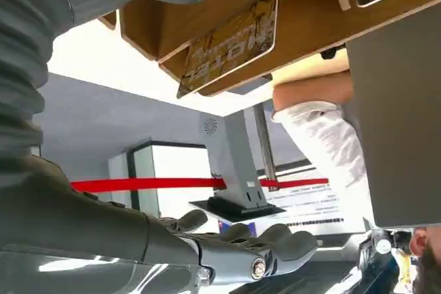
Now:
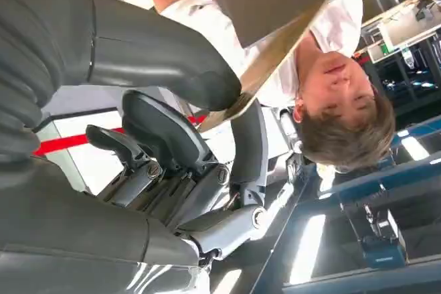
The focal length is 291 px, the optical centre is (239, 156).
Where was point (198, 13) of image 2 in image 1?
[317, 119]
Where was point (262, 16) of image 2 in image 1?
[413, 195]
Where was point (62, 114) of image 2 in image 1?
[161, 141]
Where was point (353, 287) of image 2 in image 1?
out of view
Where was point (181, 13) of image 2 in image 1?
[298, 116]
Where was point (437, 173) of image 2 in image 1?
out of view
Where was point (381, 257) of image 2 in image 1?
out of view
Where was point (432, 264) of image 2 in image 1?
out of view
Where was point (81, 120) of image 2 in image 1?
[175, 150]
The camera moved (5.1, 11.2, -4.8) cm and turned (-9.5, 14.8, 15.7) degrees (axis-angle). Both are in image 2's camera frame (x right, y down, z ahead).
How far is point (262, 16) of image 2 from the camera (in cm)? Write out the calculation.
Same point in image 1: (413, 195)
Lens distortion: small
Corrected for the turn = (413, 195) rotated by (9.5, -14.8, -15.7) degrees = (321, 111)
Disparity in y = 111 − 16 = 95 px
Pixels from centre = 111 − 156 = -45 px
Depth = (focal length × move down − pixels from centre × move ahead) ÷ disparity = (291 × 11.2 − (-45) × (-4.8)) ÷ 95 = (3259.2 − 216) ÷ 95 = 3043.2 ÷ 95 = 32.0 cm
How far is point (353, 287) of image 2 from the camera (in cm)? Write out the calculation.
Same point in image 1: out of view, so can't triangulate
Depth ≈ 243.9 cm
